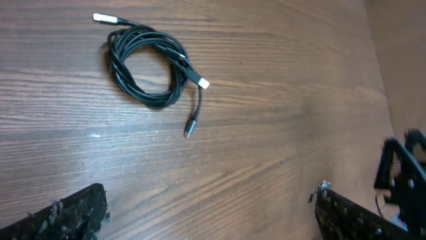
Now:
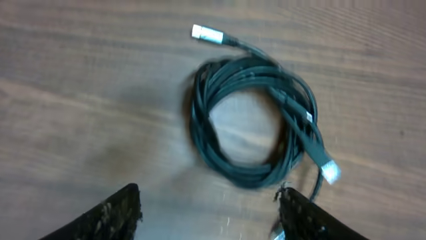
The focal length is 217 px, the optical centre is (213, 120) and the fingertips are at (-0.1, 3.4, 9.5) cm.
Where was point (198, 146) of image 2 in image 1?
[122, 86]
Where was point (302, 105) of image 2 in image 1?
[176, 50]
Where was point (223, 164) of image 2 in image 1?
[141, 94]
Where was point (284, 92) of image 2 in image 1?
[164, 46]
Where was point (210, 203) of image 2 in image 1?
[141, 125]
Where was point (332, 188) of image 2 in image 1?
[212, 101]
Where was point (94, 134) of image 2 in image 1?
[44, 95]
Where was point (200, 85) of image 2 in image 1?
[113, 46]
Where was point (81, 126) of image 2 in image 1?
[32, 91]
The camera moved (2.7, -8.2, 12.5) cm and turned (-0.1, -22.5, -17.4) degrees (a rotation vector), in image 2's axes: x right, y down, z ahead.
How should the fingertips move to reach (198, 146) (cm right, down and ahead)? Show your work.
Match in image 1: (122, 86)
Lens distortion: small
With the camera's turn undone = (122, 86) rotated by (0.1, 22.5, 17.4) degrees = (224, 76)
Shift in y = 76 - 146 = -70 px
Pixels from centre = 76 - 120 = -44 px
Depth = (focal length · move down - pixels from centre · move ahead) / shift = (217 · (-8.2) - (-44) · 12.5) / (-70) = (-1779.4 - (-550)) / (-70) = -1229.4 / (-70) = 17.6 cm
Right of the camera = (x - centre x) · depth / focal length = (198 - 213) · 17.6 / 217 = -1.2 cm
Down from the camera = (y - centre y) · depth / focal length = (146 - 120) · 17.6 / 217 = 2.1 cm
From the fingertips = (right, down, depth) - fingertips = (-1.2, 2.1, 17.6) - (-0.1, 3.4, 9.5) = (-1.1, -1.3, 8.1) cm
Between the fingers? no
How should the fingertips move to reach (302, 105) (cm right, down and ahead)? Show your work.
Match in image 1: (176, 50)
Lens distortion: small
With the camera's turn undone = (176, 50) rotated by (0.1, 22.5, 17.4) degrees = (285, 53)
Shift in y = 53 - 105 = -52 px
Pixels from centre = 53 - 120 = -67 px
Depth = (focal length · move down - pixels from centre · move ahead) / shift = (217 · (-8.2) - (-67) · 12.5) / (-52) = (-1779.4 - (-837.5)) / (-52) = -941.9 / (-52) = 18.1 cm
Right of the camera = (x - centre x) · depth / focal length = (302 - 213) · 18.1 / 217 = 7.4 cm
Down from the camera = (y - centre y) · depth / focal length = (105 - 120) · 18.1 / 217 = -1.3 cm
From the fingertips = (right, down, depth) - fingertips = (7.4, -1.3, 18.1) - (-0.1, 3.4, 9.5) = (7.5, -4.7, 8.6) cm
Between the fingers? no
